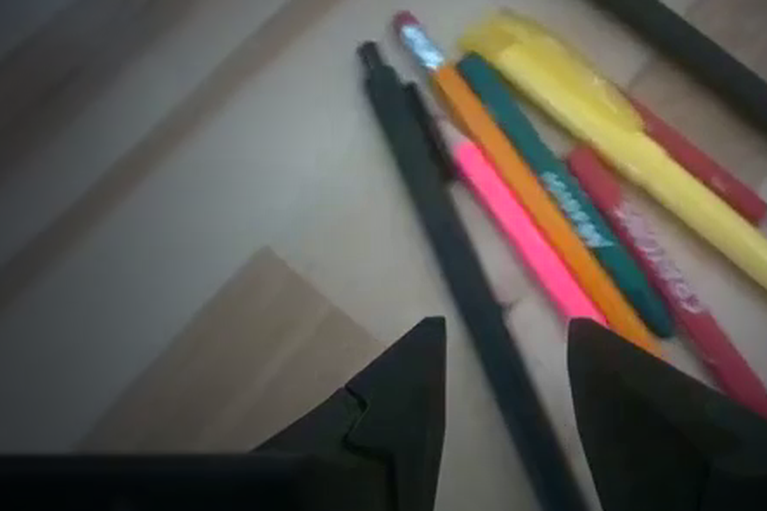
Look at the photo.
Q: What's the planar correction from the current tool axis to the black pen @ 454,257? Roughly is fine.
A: Left 1 centimetre, up 0 centimetres.
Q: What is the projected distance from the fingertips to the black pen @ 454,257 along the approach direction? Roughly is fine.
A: 3 centimetres.
